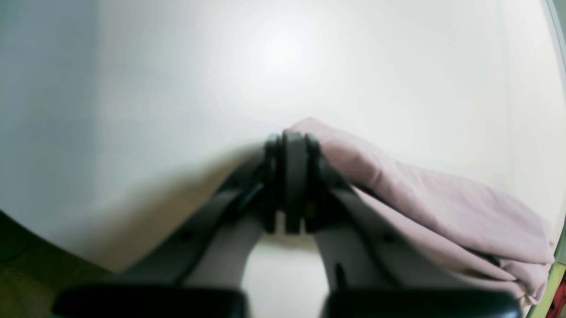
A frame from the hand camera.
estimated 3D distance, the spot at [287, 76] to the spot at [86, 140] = 127 mm
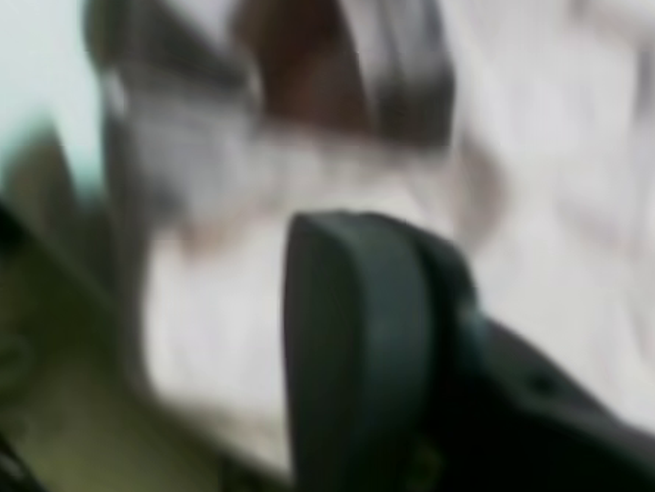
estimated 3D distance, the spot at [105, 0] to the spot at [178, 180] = 40 mm
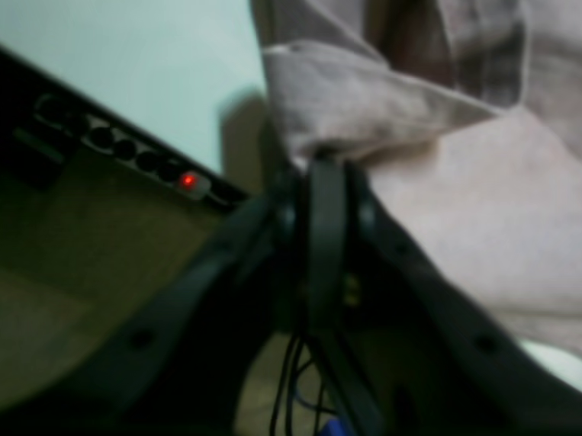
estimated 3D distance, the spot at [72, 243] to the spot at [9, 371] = 310 mm
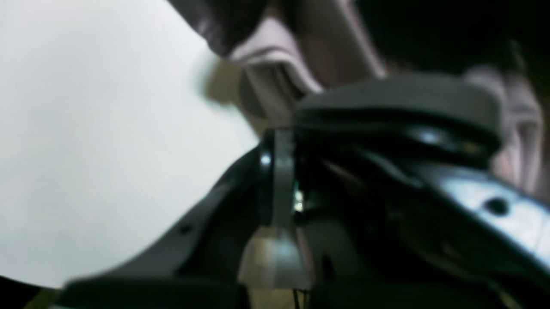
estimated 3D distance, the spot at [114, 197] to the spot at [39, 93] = 60 mm
